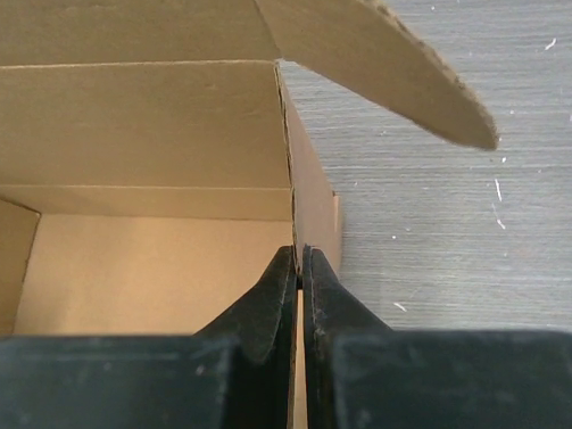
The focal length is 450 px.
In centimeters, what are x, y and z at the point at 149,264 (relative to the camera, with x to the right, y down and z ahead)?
(-10.6, 3.9, 35.3)

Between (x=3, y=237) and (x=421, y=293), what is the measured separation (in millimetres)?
312

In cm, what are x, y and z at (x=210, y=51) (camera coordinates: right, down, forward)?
(-2.1, -4.5, 12.3)

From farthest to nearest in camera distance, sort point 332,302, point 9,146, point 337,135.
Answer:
1. point 337,135
2. point 9,146
3. point 332,302

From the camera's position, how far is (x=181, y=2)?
10.3cm

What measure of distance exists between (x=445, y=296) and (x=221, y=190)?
172 millimetres

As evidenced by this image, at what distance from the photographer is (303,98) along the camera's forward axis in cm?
37.8

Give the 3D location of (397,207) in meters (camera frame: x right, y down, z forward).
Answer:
(0.085, -0.005, 0.336)

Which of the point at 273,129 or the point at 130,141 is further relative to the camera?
the point at 130,141

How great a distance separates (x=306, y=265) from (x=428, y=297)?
0.708 feet

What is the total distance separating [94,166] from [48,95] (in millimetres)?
84

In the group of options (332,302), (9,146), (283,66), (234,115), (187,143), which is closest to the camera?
(332,302)

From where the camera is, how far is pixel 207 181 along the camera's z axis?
252 mm

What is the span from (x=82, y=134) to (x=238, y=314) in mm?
147

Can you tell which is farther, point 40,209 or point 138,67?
point 40,209

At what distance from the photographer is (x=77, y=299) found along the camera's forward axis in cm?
35.6

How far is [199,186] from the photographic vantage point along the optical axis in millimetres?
261

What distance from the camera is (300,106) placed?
0.377 meters

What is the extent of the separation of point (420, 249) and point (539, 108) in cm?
14.8

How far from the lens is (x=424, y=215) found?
1.083 feet

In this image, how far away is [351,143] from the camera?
358 millimetres

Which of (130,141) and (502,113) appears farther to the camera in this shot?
(502,113)

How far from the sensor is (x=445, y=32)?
37.2cm
